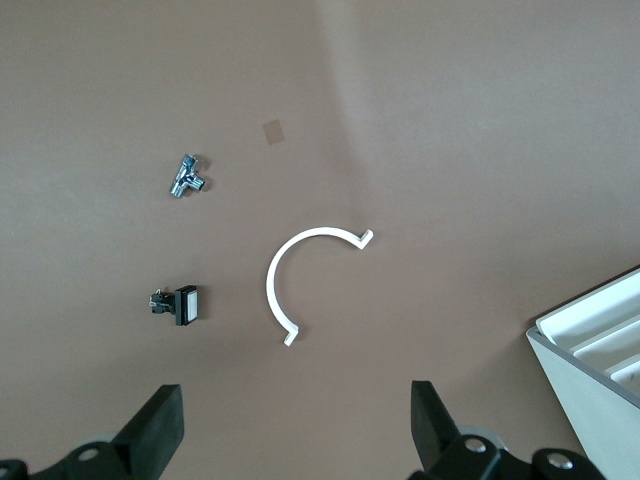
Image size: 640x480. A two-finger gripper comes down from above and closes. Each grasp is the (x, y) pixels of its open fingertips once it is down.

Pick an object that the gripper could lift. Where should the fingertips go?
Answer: [[351, 250], [356, 227]]

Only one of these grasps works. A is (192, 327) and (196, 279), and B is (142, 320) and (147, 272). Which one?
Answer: A

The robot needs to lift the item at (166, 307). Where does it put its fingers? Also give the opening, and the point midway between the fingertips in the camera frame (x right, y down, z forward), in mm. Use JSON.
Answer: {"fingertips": [[179, 332], [181, 271]], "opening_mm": 90, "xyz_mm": [-204, 83, 553]}

